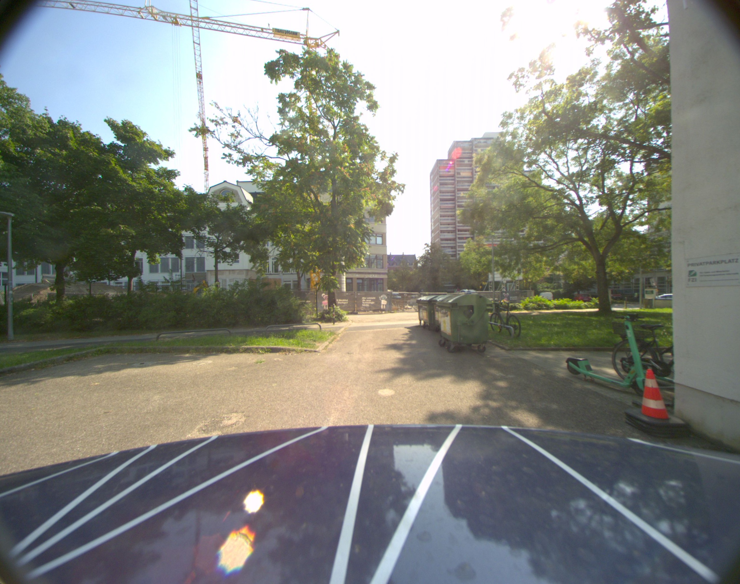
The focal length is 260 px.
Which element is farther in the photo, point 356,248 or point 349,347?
point 356,248

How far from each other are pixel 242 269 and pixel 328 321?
1369 inches

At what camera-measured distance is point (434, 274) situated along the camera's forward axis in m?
53.7

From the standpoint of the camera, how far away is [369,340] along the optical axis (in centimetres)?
886

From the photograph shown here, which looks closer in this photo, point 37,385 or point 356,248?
point 37,385

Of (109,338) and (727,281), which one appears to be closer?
(727,281)

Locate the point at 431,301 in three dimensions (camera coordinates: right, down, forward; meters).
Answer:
(2.44, 0.29, 10.64)

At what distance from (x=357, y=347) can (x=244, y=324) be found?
303 inches

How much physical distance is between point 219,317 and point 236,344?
5677mm

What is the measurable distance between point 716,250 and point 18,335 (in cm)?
1906

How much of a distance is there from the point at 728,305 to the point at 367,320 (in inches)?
600

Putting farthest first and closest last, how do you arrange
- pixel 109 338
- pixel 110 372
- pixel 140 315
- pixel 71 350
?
pixel 140 315 > pixel 109 338 > pixel 71 350 > pixel 110 372

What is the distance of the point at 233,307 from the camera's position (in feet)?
41.0

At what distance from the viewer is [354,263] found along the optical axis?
40.6 ft

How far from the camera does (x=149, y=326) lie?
11231mm

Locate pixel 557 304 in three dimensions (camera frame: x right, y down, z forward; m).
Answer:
(16.38, 0.80, 22.87)

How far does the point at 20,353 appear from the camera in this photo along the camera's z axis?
7780 mm

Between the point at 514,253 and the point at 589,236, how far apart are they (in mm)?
3840

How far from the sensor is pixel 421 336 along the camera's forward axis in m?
9.72

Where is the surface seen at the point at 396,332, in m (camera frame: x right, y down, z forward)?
(1.03, 1.58, 10.85)

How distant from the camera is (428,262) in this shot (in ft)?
178

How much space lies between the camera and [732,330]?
7.46 feet

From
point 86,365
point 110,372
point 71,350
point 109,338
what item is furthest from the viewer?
point 109,338
